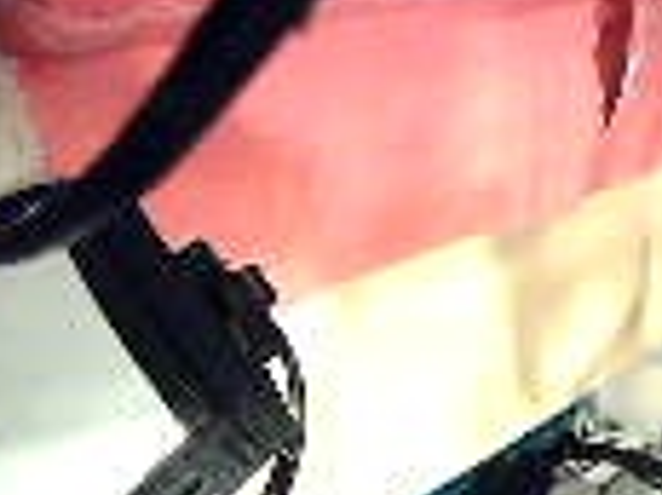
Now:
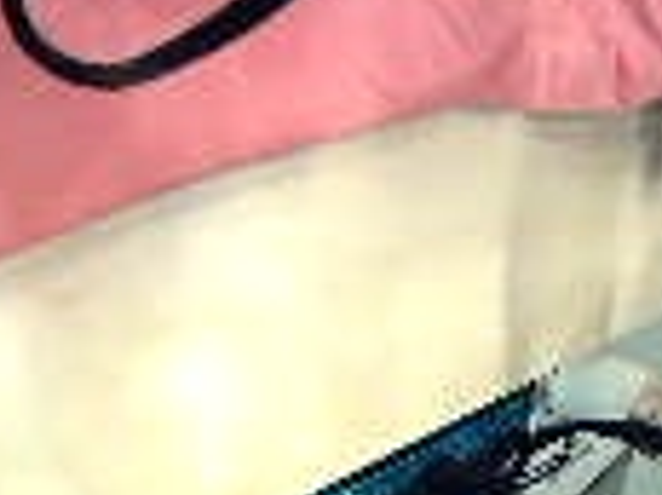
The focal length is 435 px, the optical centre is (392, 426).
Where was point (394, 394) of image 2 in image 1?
[456, 427]
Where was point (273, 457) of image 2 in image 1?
[355, 489]
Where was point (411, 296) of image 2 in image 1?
[472, 346]
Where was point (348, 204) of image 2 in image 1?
[418, 281]
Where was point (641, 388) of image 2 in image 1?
out of view
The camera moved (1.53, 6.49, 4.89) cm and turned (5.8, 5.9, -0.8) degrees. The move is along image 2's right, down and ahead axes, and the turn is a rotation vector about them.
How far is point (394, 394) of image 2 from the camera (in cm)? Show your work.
In image 1: (456, 427)
Lens distortion: small
Corrected for the turn = (456, 427) rotated by (-5.8, -5.9, 0.8) degrees = (411, 472)
Parallax in y = 472 − 394 = 78 px
Pixels from centre = 472 − 426 = 46 px
Depth = (focal length × move down − pixels from centre × move ahead) ÷ parallax = (435 × 6.49 − 46 × 4.89) ÷ 78 = (2823.15 − 224.94) ÷ 78 = 2598.21 ÷ 78 = 33.3 cm
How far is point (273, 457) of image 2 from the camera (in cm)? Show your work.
In image 1: (355, 489)
Lens distortion: small
Corrected for the turn = (355, 489) rotated by (-5.8, -5.9, 0.8) degrees = (307, 535)
Parallax in y = 535 − 457 = 78 px
Pixels from centre = 535 − 426 = 109 px
Depth = (focal length × move down − pixels from centre × move ahead) ÷ parallax = (435 × 6.49 − 109 × 4.89) ÷ 78 = (2823.15 − 533.01) ÷ 78 = 2290.14 ÷ 78 = 29.4 cm
